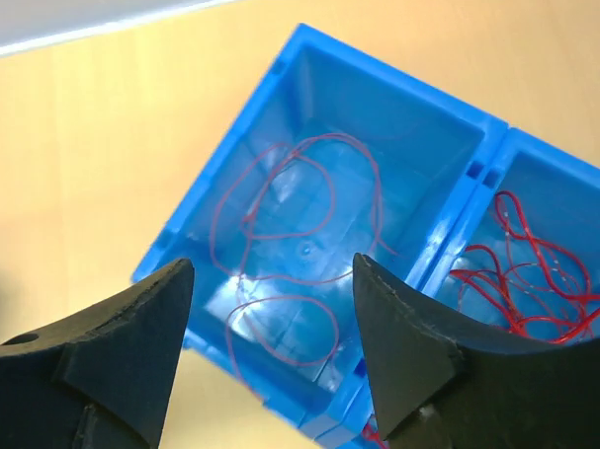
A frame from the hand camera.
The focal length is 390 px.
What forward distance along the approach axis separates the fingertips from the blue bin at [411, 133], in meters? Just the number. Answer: 0.158
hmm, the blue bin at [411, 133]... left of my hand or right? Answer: right
